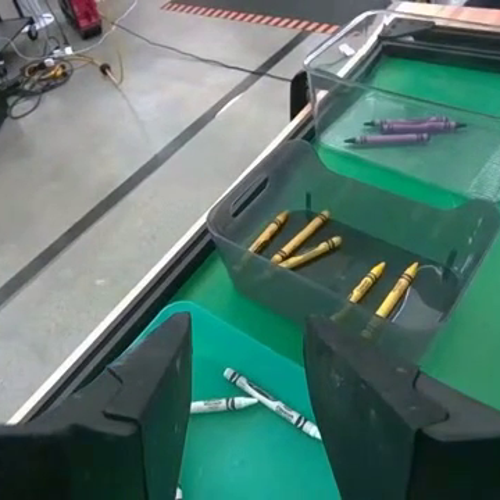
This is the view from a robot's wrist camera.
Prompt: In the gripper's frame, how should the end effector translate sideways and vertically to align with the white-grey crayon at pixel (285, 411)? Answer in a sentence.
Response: The alignment correction needed for the white-grey crayon at pixel (285, 411) in the tool frame is 0.046 m right and 0.168 m down.

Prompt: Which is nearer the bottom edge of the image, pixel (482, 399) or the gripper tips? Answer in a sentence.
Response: Pixel (482, 399) is nearer the bottom of the image than the gripper tips.

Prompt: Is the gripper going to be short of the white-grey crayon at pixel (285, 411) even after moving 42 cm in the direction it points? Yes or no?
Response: no

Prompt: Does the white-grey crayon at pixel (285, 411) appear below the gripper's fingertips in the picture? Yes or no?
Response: Yes.

